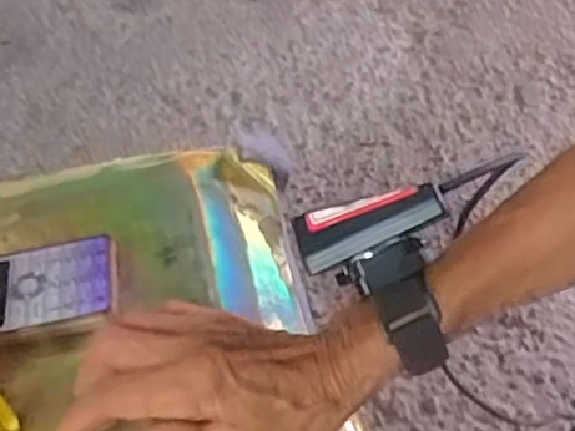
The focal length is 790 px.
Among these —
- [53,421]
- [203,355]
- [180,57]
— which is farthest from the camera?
[180,57]

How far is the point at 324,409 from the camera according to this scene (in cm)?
35.1

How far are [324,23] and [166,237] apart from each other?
1129 mm

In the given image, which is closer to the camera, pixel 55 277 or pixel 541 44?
pixel 55 277

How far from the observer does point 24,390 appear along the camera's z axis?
0.407 metres

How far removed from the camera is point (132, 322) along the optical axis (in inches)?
15.07

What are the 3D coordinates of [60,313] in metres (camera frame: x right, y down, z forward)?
(-0.113, 0.049, 0.415)

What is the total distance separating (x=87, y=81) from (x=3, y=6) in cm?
31.5

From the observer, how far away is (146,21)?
159.1 centimetres

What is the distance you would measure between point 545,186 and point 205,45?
1.241 metres

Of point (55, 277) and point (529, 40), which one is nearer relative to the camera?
point (55, 277)

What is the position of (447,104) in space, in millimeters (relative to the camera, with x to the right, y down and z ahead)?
(271, -190, 1321)

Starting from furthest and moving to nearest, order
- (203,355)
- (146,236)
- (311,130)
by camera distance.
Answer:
1. (311,130)
2. (146,236)
3. (203,355)

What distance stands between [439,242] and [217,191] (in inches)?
27.19

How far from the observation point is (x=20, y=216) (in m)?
0.482

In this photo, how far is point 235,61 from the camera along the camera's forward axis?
1.463 m

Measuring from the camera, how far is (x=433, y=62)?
139.4 cm

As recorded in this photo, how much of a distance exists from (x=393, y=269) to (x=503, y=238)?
5.2cm

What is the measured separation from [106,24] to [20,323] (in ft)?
4.165

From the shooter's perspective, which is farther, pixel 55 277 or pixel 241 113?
pixel 241 113

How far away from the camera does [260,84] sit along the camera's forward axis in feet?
4.641

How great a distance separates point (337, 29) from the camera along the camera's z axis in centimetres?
148.8

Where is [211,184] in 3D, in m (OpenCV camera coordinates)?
(-0.046, -0.019, 0.494)
